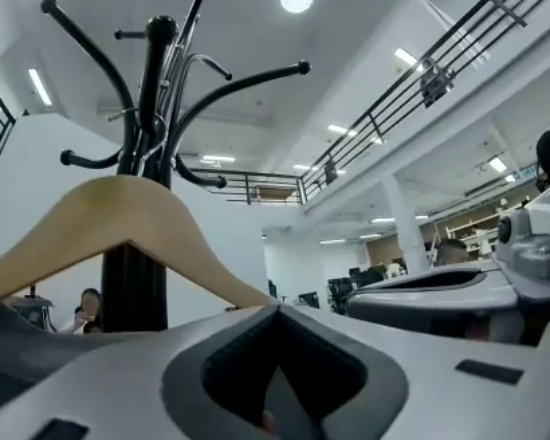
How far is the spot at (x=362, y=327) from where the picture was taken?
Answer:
0.08 metres
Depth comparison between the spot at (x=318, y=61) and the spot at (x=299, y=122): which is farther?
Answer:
the spot at (x=299, y=122)
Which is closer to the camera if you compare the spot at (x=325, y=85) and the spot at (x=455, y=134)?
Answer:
the spot at (x=455, y=134)
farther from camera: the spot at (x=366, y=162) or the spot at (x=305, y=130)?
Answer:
the spot at (x=305, y=130)
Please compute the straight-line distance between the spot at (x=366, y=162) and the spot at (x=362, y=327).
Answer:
3.88 metres
